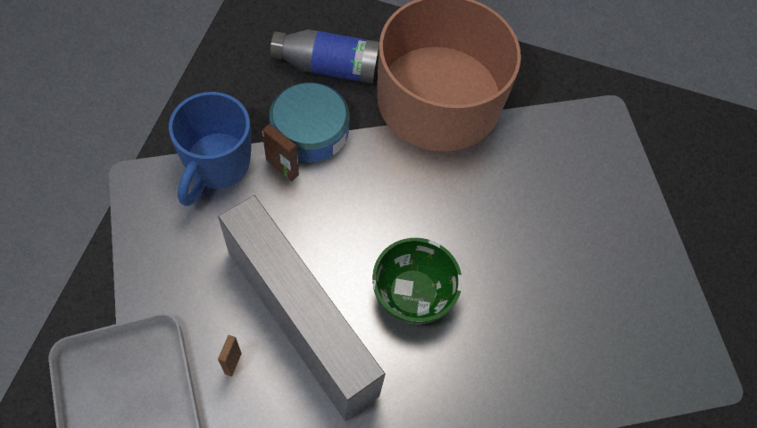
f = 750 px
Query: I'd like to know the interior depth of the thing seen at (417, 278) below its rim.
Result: 3cm.
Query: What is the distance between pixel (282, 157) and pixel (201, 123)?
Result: 10cm.
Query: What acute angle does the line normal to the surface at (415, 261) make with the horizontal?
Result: 38°.
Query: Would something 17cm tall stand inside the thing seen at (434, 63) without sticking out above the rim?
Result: Nope.
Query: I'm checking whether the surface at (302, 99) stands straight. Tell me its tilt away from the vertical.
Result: 90°.
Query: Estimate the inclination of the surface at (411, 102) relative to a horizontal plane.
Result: 90°.
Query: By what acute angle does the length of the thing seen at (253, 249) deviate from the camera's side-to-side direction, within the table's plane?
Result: 54°.
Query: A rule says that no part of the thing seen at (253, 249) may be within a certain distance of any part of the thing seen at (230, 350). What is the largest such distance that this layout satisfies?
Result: 4cm.
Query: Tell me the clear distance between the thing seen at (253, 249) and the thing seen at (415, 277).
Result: 5cm.
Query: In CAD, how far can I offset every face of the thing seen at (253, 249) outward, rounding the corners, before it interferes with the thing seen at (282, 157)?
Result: 7cm.
